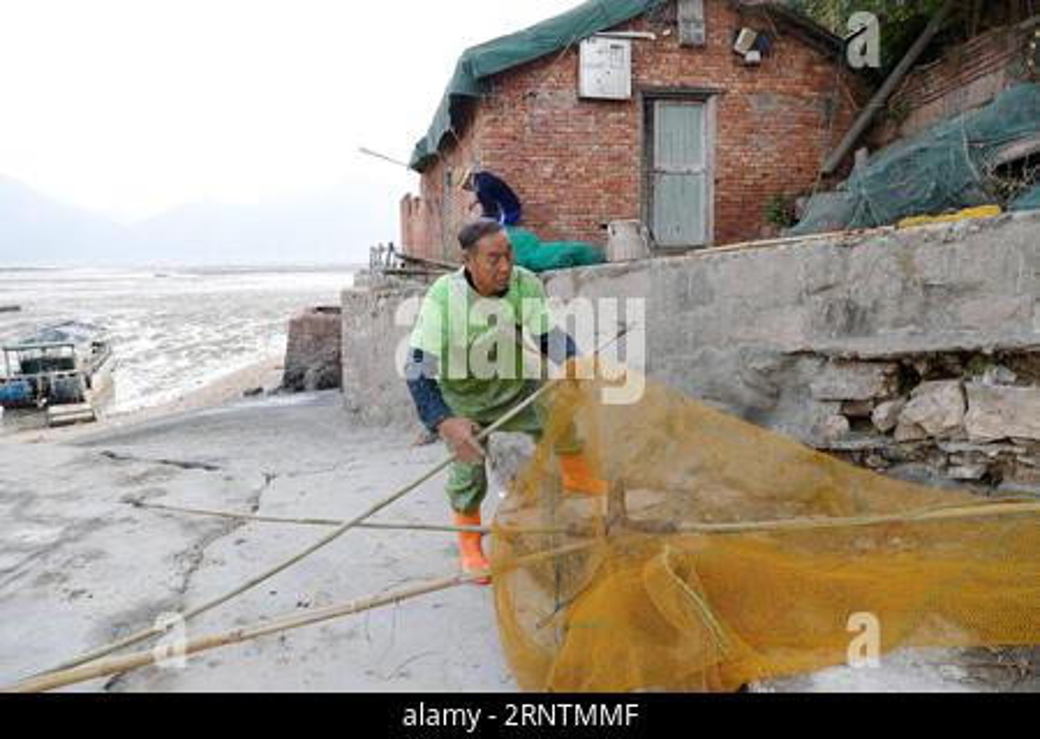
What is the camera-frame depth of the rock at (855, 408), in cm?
377.5
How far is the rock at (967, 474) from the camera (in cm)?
332.2
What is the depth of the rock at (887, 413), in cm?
365.2
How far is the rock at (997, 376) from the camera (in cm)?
326.5
